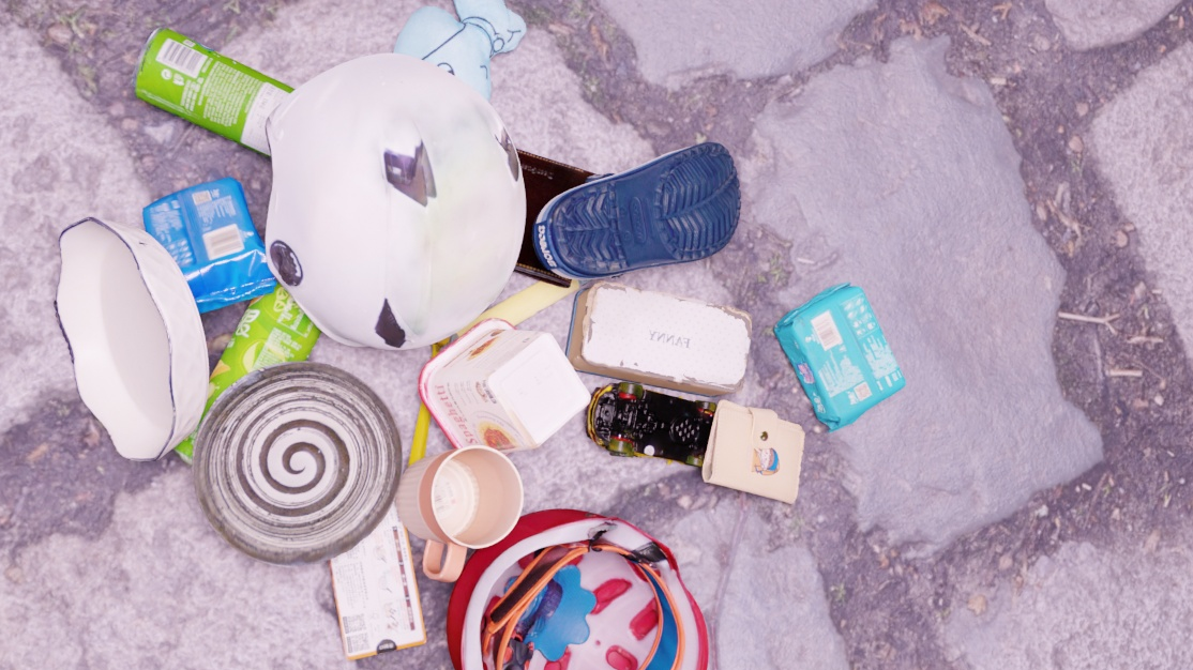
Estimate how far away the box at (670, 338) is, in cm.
95.4
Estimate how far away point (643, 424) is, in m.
0.936
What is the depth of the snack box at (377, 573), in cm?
90.5
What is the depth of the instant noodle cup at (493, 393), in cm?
87.6
